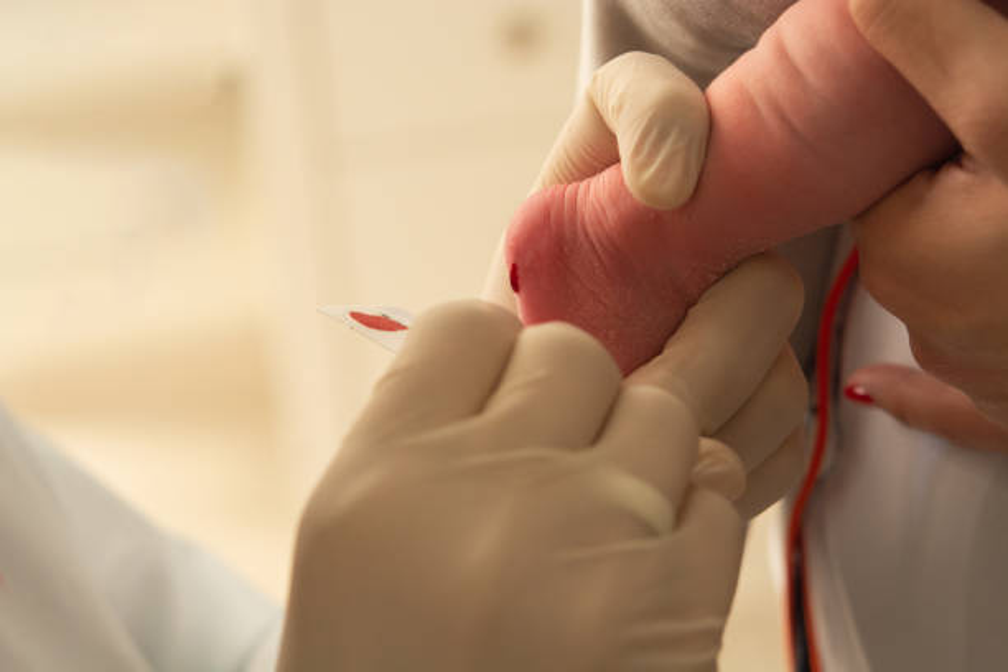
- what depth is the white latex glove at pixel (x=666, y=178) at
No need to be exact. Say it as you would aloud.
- Three hundred thirty-two millimetres
